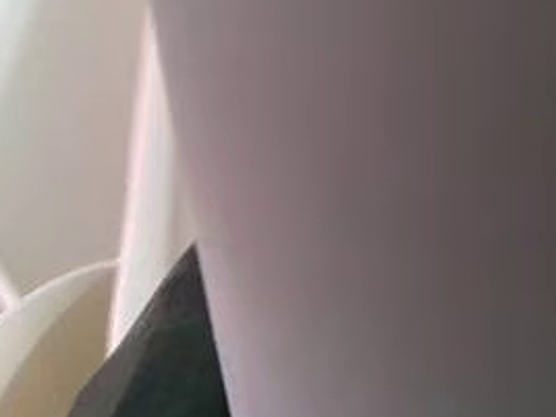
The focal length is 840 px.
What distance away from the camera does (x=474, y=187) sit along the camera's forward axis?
48 mm

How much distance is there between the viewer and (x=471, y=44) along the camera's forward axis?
0.144ft

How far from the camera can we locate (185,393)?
0.064m

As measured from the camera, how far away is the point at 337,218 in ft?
0.176

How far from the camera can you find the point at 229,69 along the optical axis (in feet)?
0.173

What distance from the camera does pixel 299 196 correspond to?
54 mm

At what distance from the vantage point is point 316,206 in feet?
0.177
